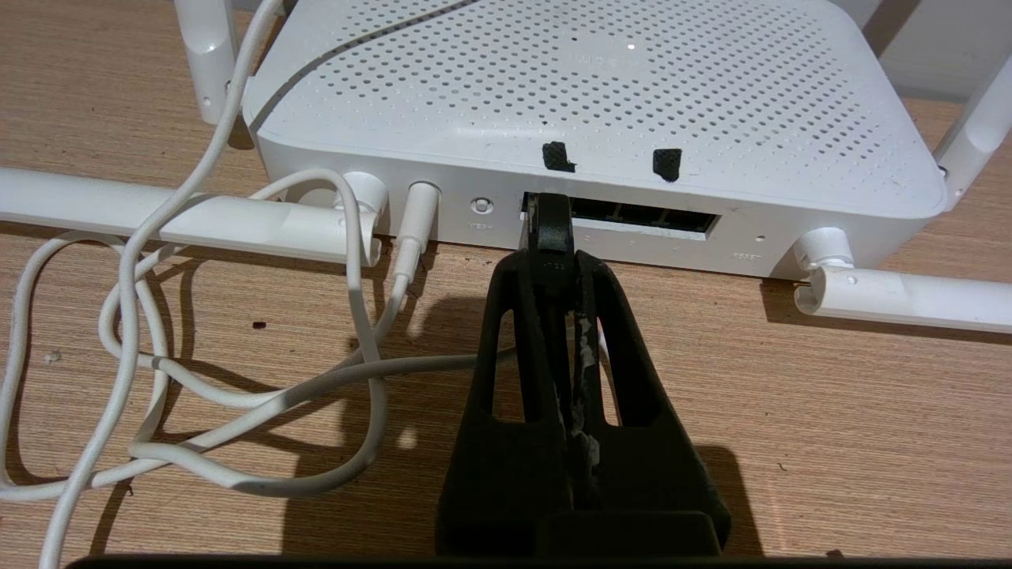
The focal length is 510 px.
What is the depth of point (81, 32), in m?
0.21
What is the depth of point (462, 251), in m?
0.16
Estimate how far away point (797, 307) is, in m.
0.15
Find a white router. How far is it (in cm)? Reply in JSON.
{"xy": [700, 113], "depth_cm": 15.2}
